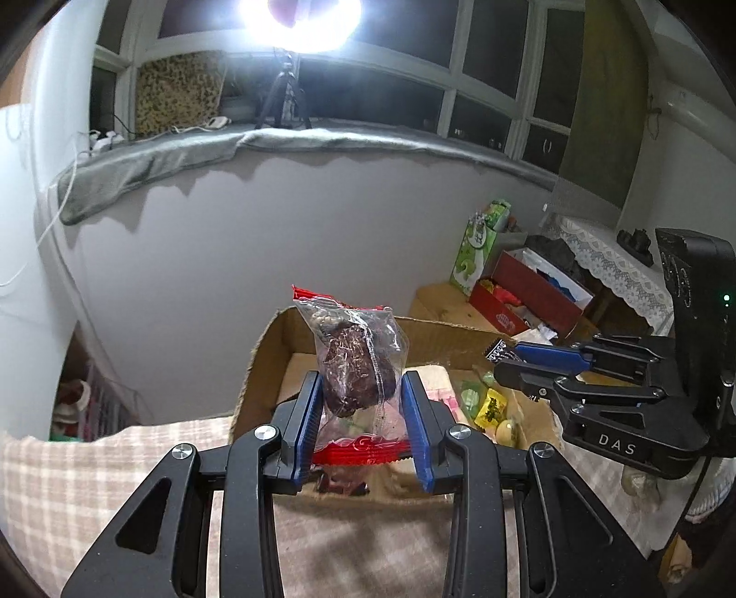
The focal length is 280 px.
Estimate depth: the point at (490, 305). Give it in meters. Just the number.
0.778
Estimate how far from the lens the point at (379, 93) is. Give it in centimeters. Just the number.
109.6
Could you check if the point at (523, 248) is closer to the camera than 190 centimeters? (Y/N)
Y
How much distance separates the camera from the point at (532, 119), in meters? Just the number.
1.425
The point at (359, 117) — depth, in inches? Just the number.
44.9
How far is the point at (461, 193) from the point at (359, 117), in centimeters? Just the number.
77.9
